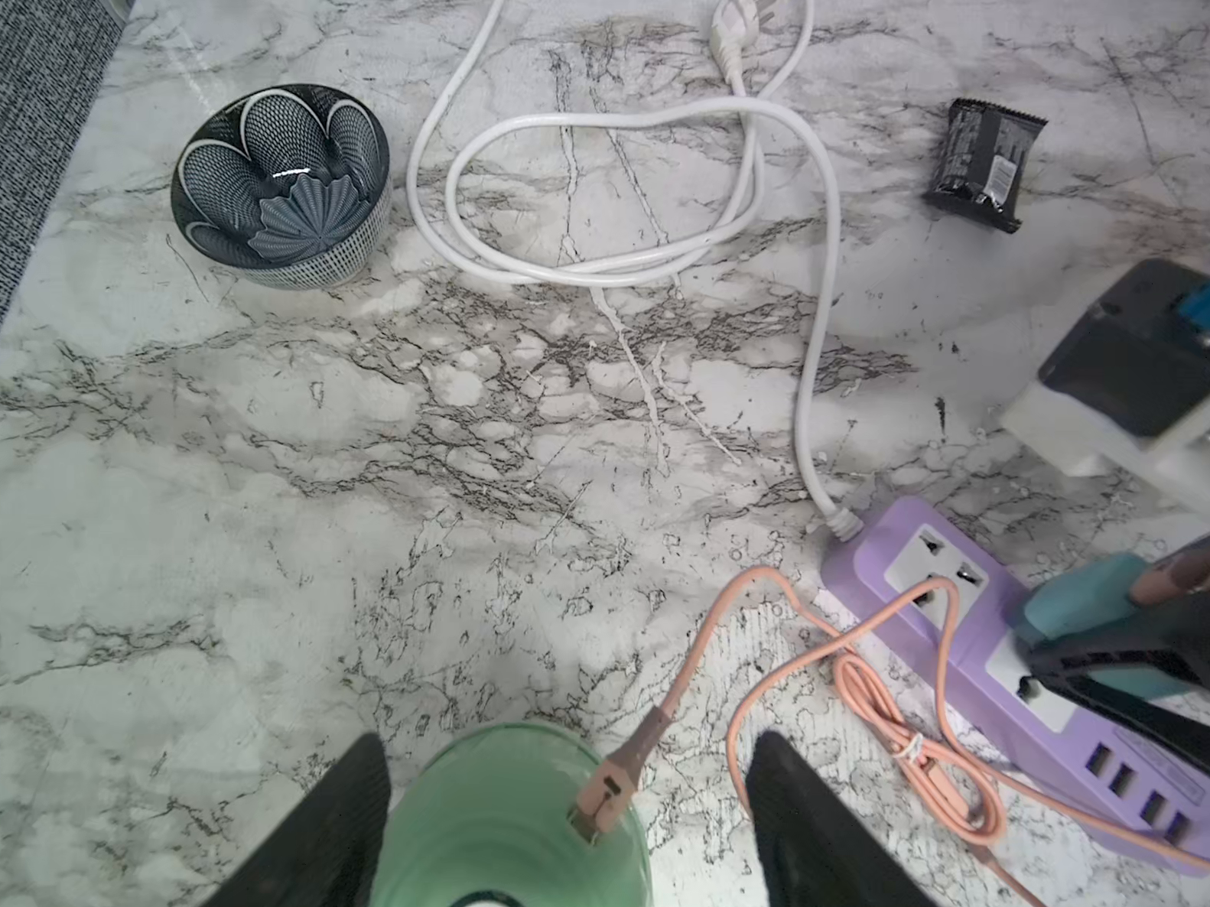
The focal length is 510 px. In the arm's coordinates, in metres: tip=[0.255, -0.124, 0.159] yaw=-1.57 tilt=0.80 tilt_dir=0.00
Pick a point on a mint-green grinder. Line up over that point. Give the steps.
Mint-green grinder: at (487, 852)
Spot straight below the gripper: (558, 695)
Error right in the picture ≈ -0.017 m
Error up in the picture ≈ -0.024 m
Picture right, in the arm's axes = (cos(yaw), sin(yaw)) = (cos(-1.57), sin(-1.57)) = (0.001, -1.000)
Picture up, in the arm's axes = (-sin(yaw), cos(yaw)) = (1.000, 0.001)
Move = error right × picture right + error up × picture up = -0.017 × (0.001, -1.000) + (-0.024) × (1.000, 0.001) = (-0.024, 0.017) m
New position = tip + move = (0.255, -0.124) + (-0.024, 0.017) = (0.231, -0.107) m
Distance to move = √((-0.024)² + 0.017²) = 0.029 m
Lined up before moving (within 0.02 m)? 0.029 ≥ 0.02, so no
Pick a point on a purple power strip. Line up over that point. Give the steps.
Purple power strip: at (1088, 762)
Spot straight below the gripper: (558, 695)
Error right in the picture ≈ 0.208 m
Error up in the picture ≈ -0.023 m
Picture right, in the arm's axes = (cos(yaw), sin(yaw)) = (cos(-1.57), sin(-1.57)) = (0.001, -1.000)
Picture up, in the arm's axes = (-sin(yaw), cos(yaw)) = (1.000, 0.001)
Move = error right × picture right + error up × picture up = 0.208 × (0.001, -1.000) + (-0.023) × (1.000, 0.001) = (-0.023, -0.208) m
New position = tip + move = (0.255, -0.124) + (-0.023, -0.208) = (0.232, -0.332) m
Distance to move = √((-0.023)² + (-0.208)²) = 0.209 m
Lined up before moving (within 0.02 m)? 0.209 ≥ 0.02, so no
